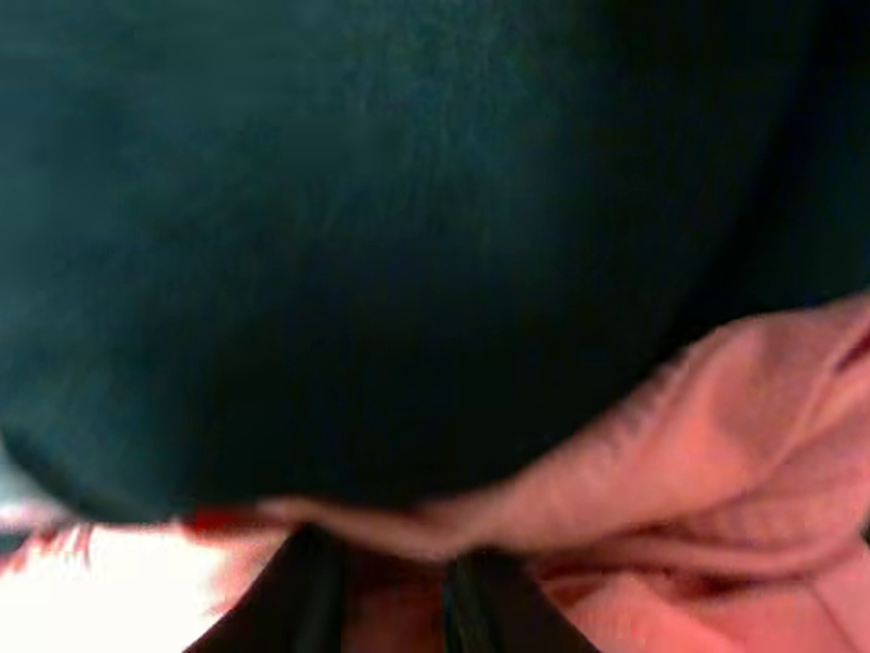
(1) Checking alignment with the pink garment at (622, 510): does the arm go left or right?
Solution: Should be right.
